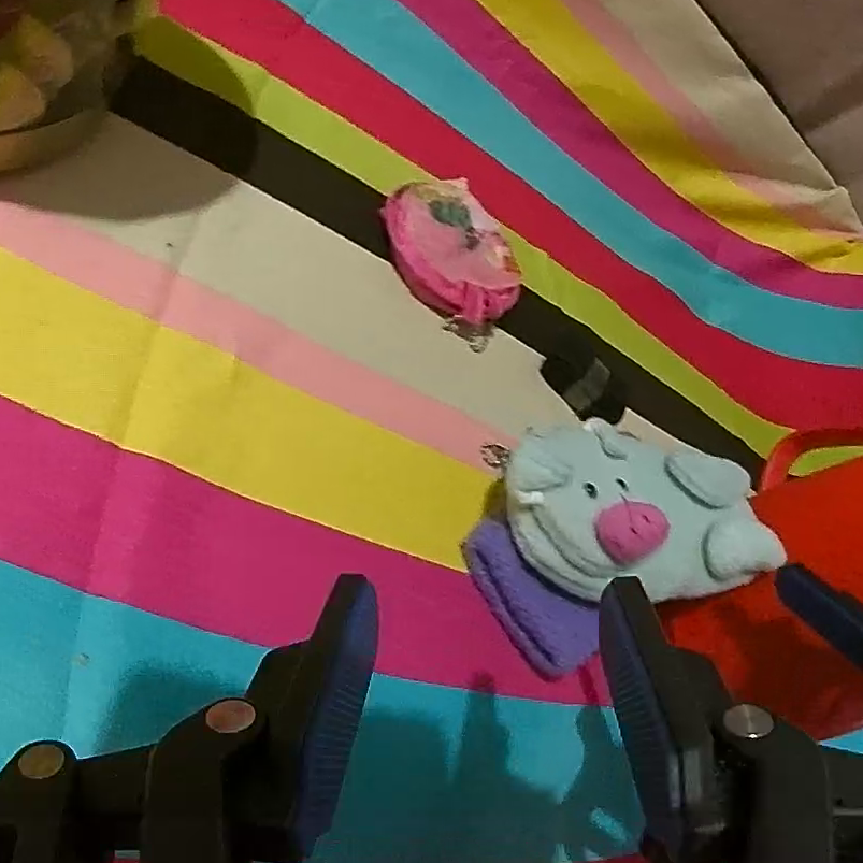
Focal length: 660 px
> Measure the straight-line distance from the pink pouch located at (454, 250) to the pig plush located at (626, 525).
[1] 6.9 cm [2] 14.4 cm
[2]
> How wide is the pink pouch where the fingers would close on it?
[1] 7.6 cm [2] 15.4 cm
[1]
